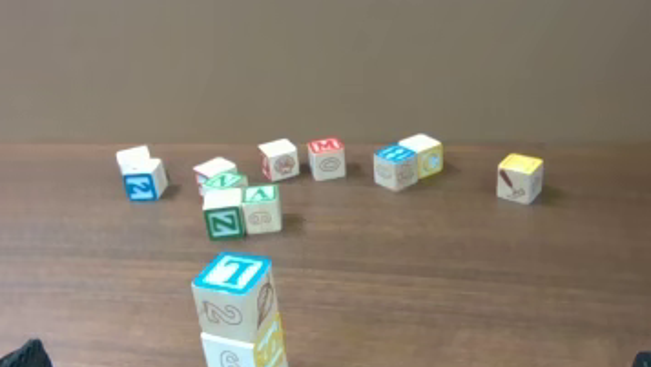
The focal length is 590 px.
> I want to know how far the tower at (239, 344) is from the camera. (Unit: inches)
Roughly 11.5 in
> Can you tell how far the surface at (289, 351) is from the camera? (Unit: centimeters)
Roughly 37.3 cm
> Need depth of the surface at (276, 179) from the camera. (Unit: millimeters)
Roughly 582 mm
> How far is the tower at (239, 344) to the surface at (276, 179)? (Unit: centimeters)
Roughly 30.0 cm
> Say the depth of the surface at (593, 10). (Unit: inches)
Roughly 21.3 in
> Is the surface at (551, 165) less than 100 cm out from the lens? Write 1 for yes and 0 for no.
1
